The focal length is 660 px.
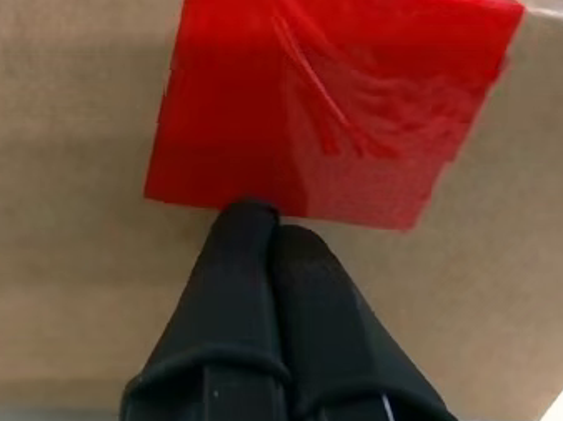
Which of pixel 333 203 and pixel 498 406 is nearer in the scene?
pixel 333 203

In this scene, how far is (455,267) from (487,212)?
0.012m

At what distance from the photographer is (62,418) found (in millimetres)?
122

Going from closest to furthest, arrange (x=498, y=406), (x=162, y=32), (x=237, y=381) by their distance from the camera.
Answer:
(x=237, y=381)
(x=162, y=32)
(x=498, y=406)

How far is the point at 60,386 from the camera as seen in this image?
11.7cm

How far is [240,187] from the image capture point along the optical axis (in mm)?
96

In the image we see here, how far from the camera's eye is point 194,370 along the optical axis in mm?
62

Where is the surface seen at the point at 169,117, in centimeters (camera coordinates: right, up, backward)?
(-1.5, 1.3, -8.8)

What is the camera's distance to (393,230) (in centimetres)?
10.5

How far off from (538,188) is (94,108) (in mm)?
68

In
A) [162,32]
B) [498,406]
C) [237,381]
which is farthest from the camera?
[498,406]

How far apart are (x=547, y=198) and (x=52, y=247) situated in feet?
0.253

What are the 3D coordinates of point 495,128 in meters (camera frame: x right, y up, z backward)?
(0.030, 0.012, -0.097)

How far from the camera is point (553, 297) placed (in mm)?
123

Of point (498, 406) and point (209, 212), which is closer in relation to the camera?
point (209, 212)

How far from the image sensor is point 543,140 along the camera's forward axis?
10.0 cm

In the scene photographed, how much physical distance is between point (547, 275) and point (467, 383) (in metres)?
0.031

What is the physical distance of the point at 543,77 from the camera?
93mm

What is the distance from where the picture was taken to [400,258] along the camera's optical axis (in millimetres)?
109

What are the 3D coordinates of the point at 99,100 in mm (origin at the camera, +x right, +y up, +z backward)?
(-24, 15, -85)

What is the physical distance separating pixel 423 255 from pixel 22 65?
68 millimetres

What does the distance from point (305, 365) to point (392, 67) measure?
1.70 inches
